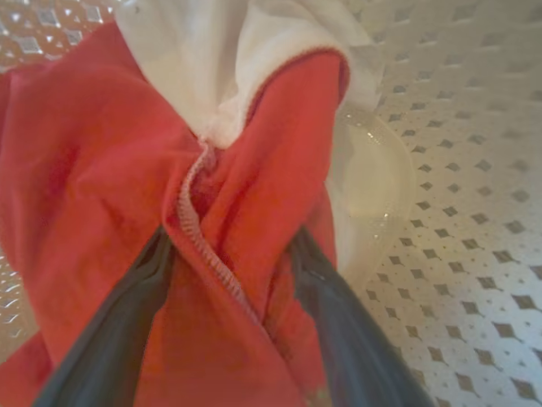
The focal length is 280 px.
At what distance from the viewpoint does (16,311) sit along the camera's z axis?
15.9 cm

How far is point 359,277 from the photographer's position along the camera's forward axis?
0.187 meters

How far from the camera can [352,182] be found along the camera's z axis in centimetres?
17.2

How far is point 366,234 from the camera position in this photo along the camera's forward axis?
18.5 cm

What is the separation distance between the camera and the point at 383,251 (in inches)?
7.15
